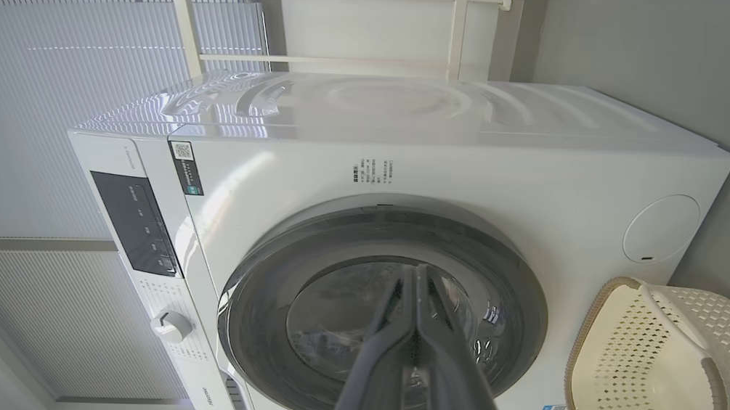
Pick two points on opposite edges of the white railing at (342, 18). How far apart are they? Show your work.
True size ≈ 77.4 cm
Endpoints: (177, 18), (465, 18)
Size in the image = 465 - 177 = 288 px
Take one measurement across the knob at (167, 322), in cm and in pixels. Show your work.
True size ≈ 4.8 cm
Endpoints: (158, 313), (183, 338)
Size in the image = √((183 - 158)² + (338 - 313)²) = 35 px
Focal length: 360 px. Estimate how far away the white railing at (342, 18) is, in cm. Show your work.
Depth = focal length × true size / size in the image = 360 × 77.4 / 288 = 96.8 cm
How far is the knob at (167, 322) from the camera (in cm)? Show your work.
Depth = focal length × true size / size in the image = 360 × 4.8 / 35 = 49.4 cm
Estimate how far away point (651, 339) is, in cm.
54.9
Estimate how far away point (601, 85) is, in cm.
72.7
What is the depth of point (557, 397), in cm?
66.3
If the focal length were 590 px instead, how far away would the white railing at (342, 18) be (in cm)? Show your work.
Depth = focal length × true size / size in the image = 590 × 77.4 / 288 = 158.6 cm
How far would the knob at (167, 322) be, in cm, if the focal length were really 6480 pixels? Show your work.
Depth = focal length × true size / size in the image = 6480 × 4.8 / 35 = 888.7 cm
